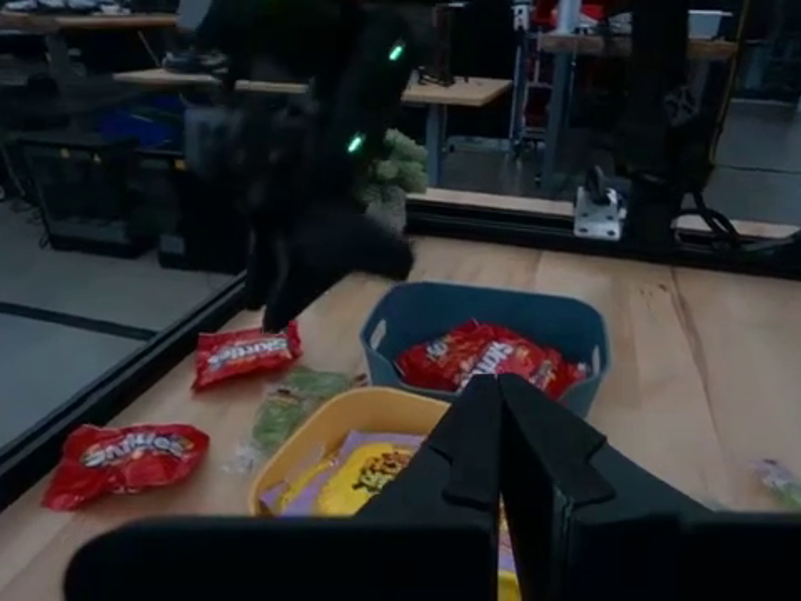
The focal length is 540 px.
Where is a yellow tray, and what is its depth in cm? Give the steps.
Position in the image: (371, 409)
Edges: (254, 480), (419, 396)
Size in pixels = sqrt((419 - 254)**2 + (480 - 396)**2) = 185 px
Actual size ~ 9.2 cm
Depth = focal length * actual size / size in pixels = 540 * 9.2 / 185 = 26.9 cm
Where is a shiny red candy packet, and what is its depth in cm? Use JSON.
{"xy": [119, 459], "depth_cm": 30.1}
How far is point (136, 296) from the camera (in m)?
2.212
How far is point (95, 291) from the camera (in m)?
2.248
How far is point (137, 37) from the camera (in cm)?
316.7
